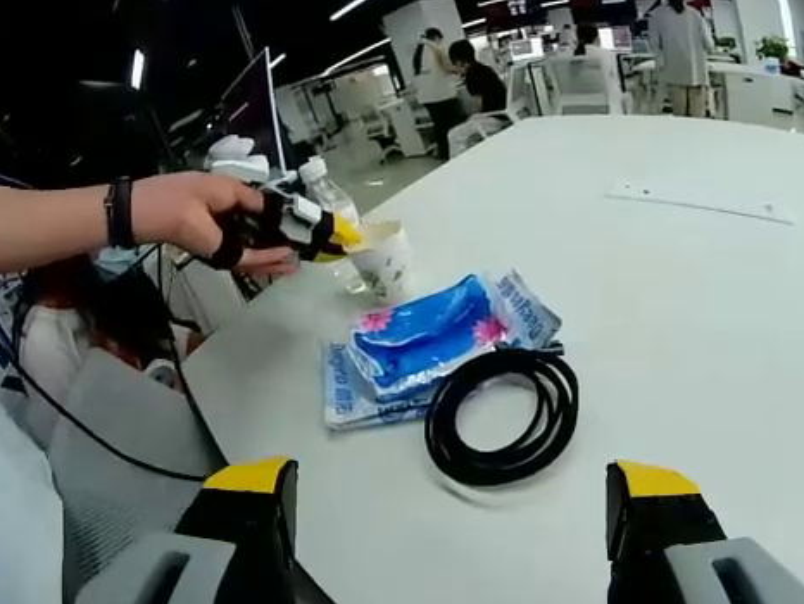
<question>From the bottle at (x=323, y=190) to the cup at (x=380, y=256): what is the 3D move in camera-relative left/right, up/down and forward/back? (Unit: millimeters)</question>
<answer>75 mm right; 82 mm down; 22 mm back</answer>
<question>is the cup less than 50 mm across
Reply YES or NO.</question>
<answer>NO</answer>
